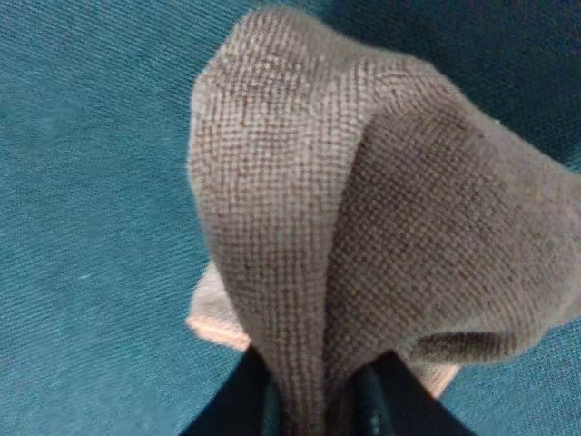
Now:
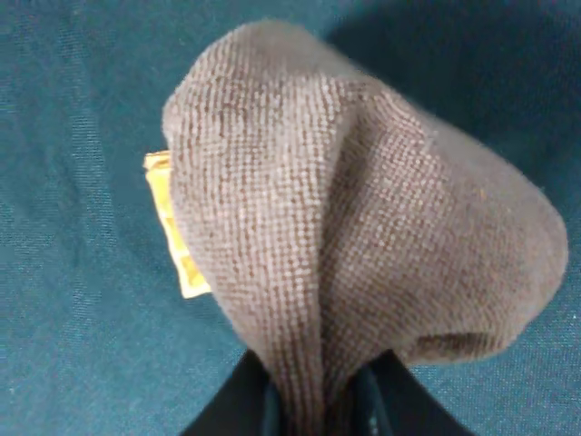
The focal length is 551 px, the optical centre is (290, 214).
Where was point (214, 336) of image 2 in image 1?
out of view
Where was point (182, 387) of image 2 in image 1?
out of view
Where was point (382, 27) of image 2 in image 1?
out of view
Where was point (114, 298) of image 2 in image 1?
out of view
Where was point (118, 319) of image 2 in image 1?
out of view
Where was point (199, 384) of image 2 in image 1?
out of view
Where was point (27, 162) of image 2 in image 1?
out of view
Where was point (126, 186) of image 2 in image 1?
out of view
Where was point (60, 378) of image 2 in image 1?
out of view
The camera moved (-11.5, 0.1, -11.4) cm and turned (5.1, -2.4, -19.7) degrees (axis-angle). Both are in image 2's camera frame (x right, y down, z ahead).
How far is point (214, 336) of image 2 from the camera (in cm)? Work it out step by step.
Match in image 1: out of view, so can't triangulate
Estimated depth ~ 36.1 cm
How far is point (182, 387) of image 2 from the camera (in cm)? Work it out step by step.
Match in image 1: out of view, so can't triangulate
Estimated depth ~ 37.5 cm
